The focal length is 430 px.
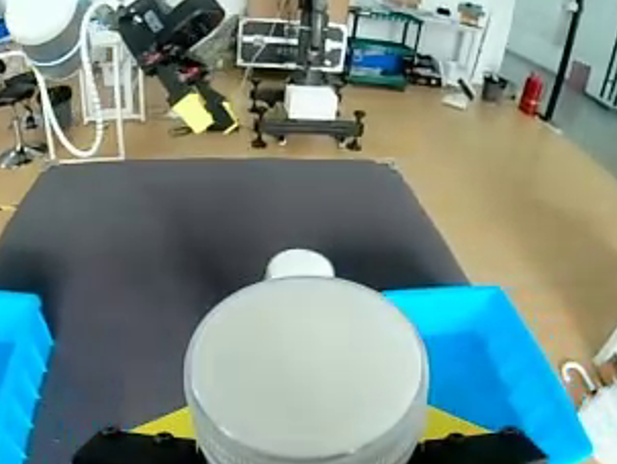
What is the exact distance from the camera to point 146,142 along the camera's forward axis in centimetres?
248.1

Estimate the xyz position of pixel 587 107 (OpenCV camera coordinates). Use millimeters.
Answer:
(2554, -1182, 3278)

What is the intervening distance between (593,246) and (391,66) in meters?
2.60

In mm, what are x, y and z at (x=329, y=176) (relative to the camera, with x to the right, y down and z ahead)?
(38, -99, 768)

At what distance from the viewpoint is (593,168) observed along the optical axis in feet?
9.93

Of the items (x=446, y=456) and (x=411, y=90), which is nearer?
(x=446, y=456)

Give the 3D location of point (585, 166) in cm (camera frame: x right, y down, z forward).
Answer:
(227.9, -56.3, 302.9)

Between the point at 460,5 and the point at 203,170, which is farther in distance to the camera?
the point at 460,5

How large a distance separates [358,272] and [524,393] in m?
0.27

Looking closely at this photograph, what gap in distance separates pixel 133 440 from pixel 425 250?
0.58 m

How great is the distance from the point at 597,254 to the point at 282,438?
2.57 metres

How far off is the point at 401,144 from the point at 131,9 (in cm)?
256.5

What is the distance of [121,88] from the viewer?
2702 millimetres

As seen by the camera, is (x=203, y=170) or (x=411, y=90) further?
(x=411, y=90)

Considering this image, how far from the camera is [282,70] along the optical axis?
3442 mm

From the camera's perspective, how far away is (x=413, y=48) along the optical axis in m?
3.94

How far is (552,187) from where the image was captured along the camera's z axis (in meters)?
2.63

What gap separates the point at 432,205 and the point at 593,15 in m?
2.78

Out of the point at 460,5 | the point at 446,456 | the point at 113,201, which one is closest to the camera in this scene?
the point at 446,456

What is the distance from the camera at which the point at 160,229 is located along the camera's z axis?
59.4cm

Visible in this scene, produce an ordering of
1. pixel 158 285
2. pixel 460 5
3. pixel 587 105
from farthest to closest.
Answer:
pixel 460 5 > pixel 587 105 > pixel 158 285

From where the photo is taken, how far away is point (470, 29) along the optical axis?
13.158 feet

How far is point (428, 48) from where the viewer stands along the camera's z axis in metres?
4.17
